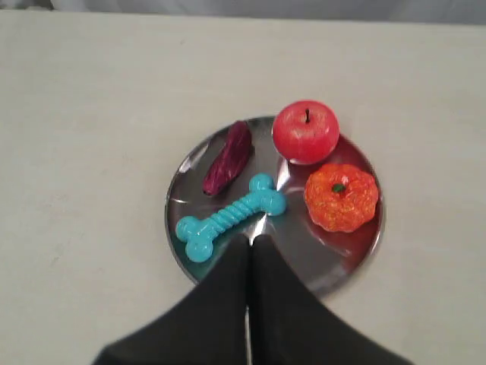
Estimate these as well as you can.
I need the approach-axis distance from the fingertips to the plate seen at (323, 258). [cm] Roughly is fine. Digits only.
25

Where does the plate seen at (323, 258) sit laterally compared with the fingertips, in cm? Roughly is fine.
9 right

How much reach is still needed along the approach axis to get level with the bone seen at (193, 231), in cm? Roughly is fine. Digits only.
28

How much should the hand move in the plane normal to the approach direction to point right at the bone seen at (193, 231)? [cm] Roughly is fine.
6 left, 15 down

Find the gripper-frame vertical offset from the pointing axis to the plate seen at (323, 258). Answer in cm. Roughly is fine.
17 down

